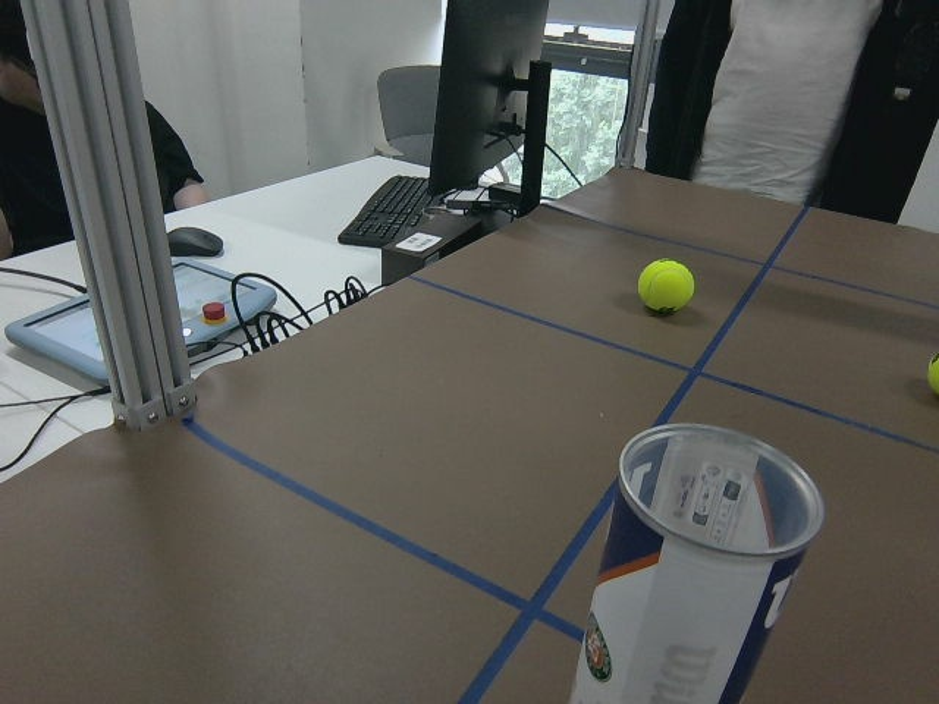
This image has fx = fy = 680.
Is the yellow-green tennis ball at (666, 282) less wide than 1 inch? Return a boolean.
False

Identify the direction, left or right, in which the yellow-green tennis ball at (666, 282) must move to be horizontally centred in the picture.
Left.

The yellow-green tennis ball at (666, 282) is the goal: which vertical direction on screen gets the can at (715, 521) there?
Up.

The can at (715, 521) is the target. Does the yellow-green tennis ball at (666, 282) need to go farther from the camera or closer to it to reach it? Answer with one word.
Closer.

